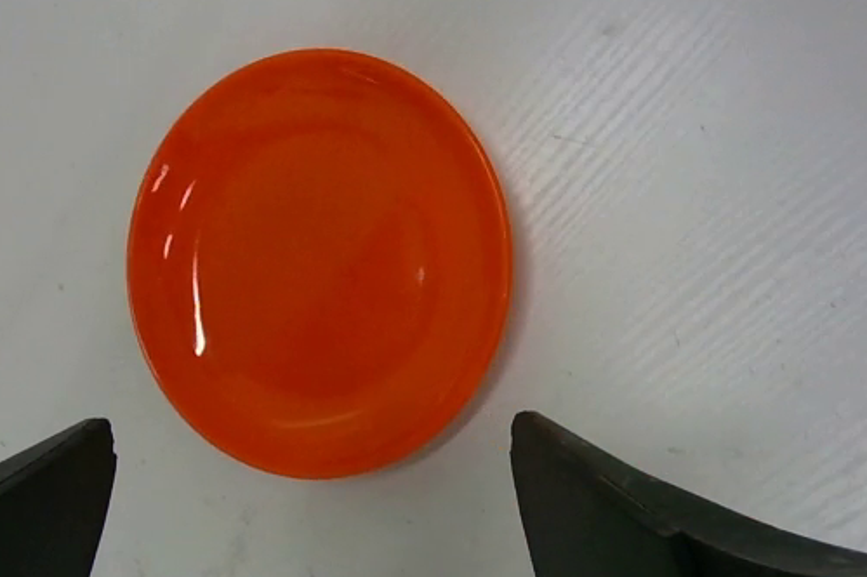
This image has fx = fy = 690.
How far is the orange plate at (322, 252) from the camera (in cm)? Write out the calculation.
Physical size ~ 14.9 cm
Edge pixels: (319, 49), (319, 477)
Size in the image = 477 - 49 = 428 px
Distance from the camera = focal length * physical size / size in the image = 690 * 14.9 / 428 = 24.0 cm
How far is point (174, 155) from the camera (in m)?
0.26
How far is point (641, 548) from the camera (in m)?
0.09
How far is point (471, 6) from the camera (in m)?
0.23
